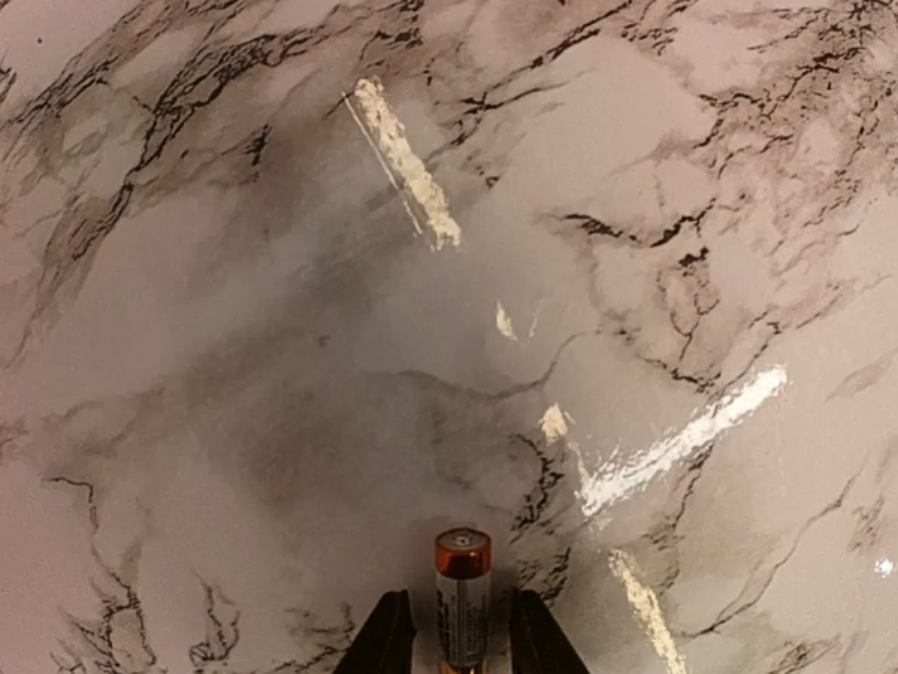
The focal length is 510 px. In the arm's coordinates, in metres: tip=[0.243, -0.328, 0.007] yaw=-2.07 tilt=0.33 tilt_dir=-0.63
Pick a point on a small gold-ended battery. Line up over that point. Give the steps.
Small gold-ended battery: at (465, 561)
Spot straight below the gripper: (461, 613)
Error right in the picture ≈ 0.001 m
Error up in the picture ≈ 0.014 m
Picture right, in the arm's axes = (cos(yaw), sin(yaw)) = (cos(-2.07), sin(-2.07)) = (-0.479, -0.878)
Picture up, in the arm's axes = (-sin(yaw), cos(yaw)) = (0.878, -0.479)
Move = error right × picture right + error up × picture up = 0.001 × (-0.479, -0.878) + 0.014 × (0.878, -0.479) = (0.012, -0.008) m
Goal = tip + move = (0.243, -0.328) + (0.012, -0.008) = (0.255, -0.336) m
Length of the move = √(0.012² + (-0.008)²) = 0.014 m
Lined up before the move (within 0.02 m)? 0.014 < 0.02, so yes
